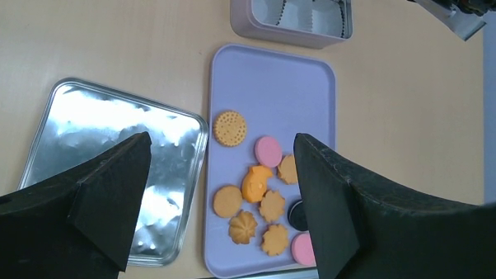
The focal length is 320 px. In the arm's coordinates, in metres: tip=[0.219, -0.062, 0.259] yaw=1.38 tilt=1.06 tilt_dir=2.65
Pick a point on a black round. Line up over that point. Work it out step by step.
Black round: at (295, 214)
Spot straight below the gripper: (129, 138)
Error right in the image ≈ 0.228 m
Error up in the image ≈ -0.111 m
Image right, in the arm's axes = (cos(yaw), sin(yaw)) = (cos(1.38), sin(1.38)) = (0.190, 0.982)
Image up, in the arm's axes = (-sin(yaw), cos(yaw)) = (-0.982, 0.190)
Move = error right × image right + error up × image up = 0.228 × (0.190, 0.982) + (-0.111) × (-0.982, 0.190) = (0.152, 0.203) m
Target = tip + move = (0.219, -0.062) + (0.152, 0.203) = (0.371, 0.141) m
Length of the move = √(0.152² + 0.203²) = 0.254 m
Lined up before moving (within 0.02 m)? 0.254 ≥ 0.02, so no
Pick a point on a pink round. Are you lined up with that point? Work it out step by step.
Pink round: at (268, 150)
Spot straight below the gripper: (129, 138)
Error right in the image ≈ 0.185 m
Error up in the image ≈ -0.019 m
Image right, in the arm's axes = (cos(yaw), sin(yaw)) = (cos(1.38), sin(1.38)) = (0.190, 0.982)
Image up, in the arm's axes = (-sin(yaw), cos(yaw)) = (-0.982, 0.190)
Move = error right × image right + error up × image up = 0.185 × (0.190, 0.982) + (-0.019) × (-0.982, 0.190) = (0.054, 0.178) m
Target = tip + move = (0.219, -0.062) + (0.054, 0.178) = (0.273, 0.116) m
Length of the move = √(0.054² + 0.178²) = 0.186 m
Lined up (within 0.02 m)? 0.186 ≥ 0.02, so no
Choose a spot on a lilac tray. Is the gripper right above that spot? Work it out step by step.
Lilac tray: at (283, 92)
Spot straight below the gripper: (129, 138)
Error right in the image ≈ 0.219 m
Error up in the image ≈ 0.065 m
Image right, in the arm's axes = (cos(yaw), sin(yaw)) = (cos(1.38), sin(1.38)) = (0.190, 0.982)
Image up, in the arm's axes = (-sin(yaw), cos(yaw)) = (-0.982, 0.190)
Move = error right × image right + error up × image up = 0.219 × (0.190, 0.982) + 0.065 × (-0.982, 0.190) = (-0.022, 0.227) m
Target = tip + move = (0.219, -0.062) + (-0.022, 0.227) = (0.197, 0.165) m
Length of the move = √((-0.022)² + 0.227²) = 0.228 m
Lined up (within 0.02 m)? 0.228 ≥ 0.02, so no
